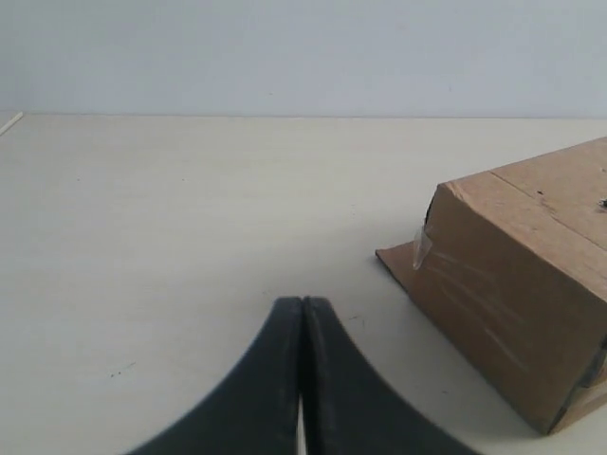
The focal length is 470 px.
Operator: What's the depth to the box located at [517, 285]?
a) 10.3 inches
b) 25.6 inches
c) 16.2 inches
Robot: a
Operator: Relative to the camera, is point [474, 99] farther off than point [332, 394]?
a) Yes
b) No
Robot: a
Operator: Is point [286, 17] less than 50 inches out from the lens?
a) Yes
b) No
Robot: a
